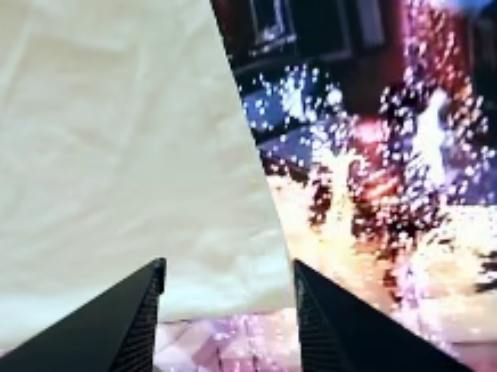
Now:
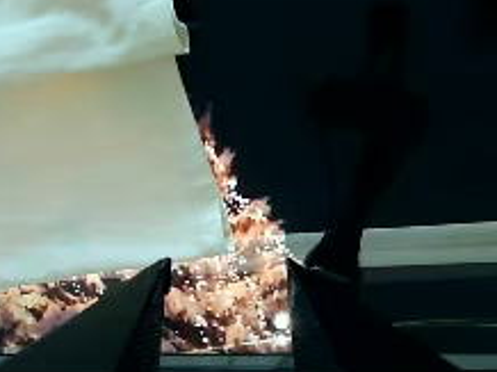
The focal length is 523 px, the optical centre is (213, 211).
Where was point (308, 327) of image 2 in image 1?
on the gripper
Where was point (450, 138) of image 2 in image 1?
out of view
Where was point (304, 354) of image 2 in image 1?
on the gripper
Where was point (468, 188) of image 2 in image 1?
out of view
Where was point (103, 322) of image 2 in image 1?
on the gripper
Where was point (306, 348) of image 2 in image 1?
on the gripper
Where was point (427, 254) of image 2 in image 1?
out of view
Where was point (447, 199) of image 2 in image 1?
out of view
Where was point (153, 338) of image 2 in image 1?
on the gripper
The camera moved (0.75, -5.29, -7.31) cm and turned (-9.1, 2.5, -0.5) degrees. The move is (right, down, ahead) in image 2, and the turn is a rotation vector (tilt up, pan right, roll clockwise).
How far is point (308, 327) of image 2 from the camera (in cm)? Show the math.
Match in image 1: it moves with the camera, so can't triangulate
Depth by eye ~ 13.1 cm
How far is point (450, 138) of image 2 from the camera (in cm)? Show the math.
Match in image 1: out of view, so can't triangulate
Depth by eye ~ 33.5 cm
